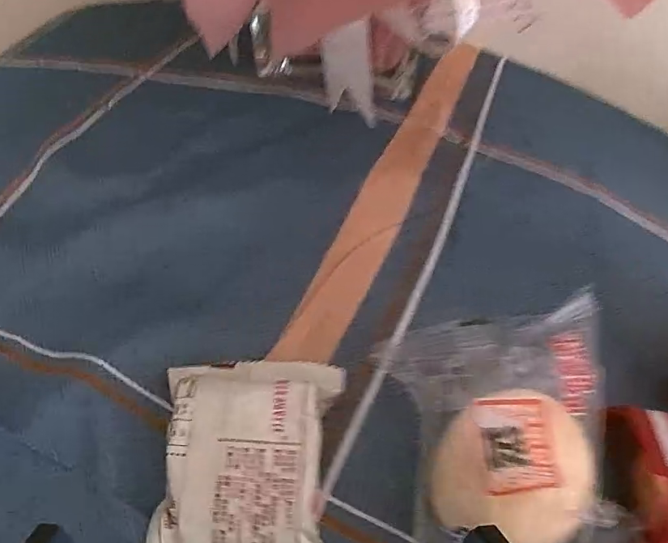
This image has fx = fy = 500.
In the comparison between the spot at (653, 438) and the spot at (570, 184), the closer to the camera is the spot at (653, 438).
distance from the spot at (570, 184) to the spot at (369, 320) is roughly 166 mm
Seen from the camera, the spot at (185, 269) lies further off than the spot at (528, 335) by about 64 mm.
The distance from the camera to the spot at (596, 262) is 238 mm.
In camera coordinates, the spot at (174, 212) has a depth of 239 mm.
